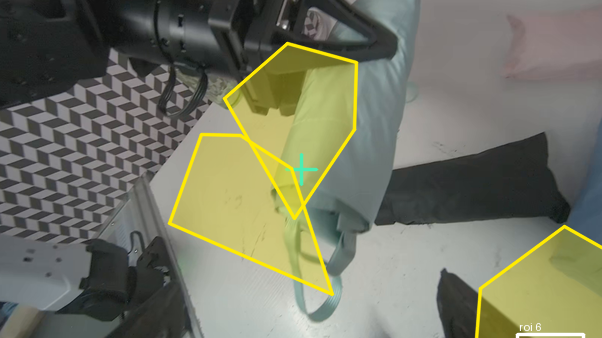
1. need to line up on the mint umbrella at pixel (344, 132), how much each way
Right by 1.1in / up by 1.3in.
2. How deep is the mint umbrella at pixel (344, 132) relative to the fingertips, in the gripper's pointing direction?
2.5in.
